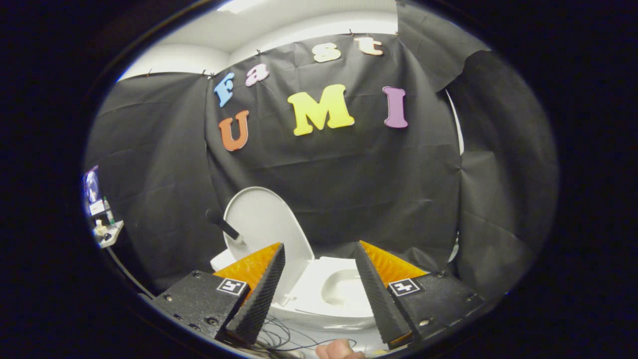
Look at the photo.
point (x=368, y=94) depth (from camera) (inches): 33
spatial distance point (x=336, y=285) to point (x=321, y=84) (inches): 50
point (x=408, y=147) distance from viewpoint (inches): 35
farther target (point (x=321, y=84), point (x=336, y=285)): point (x=321, y=84)
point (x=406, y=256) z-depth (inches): 39
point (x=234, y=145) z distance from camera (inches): 45
